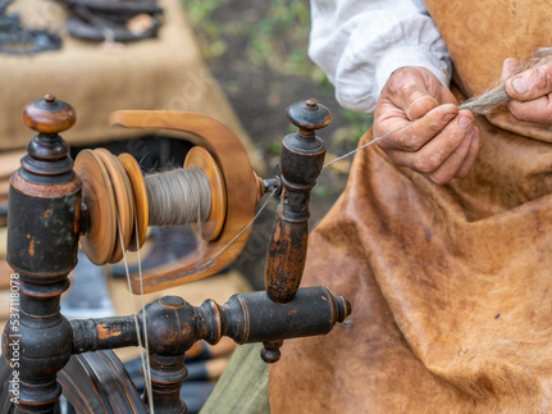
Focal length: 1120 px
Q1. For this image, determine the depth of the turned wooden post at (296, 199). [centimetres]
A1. about 114.6 centimeters

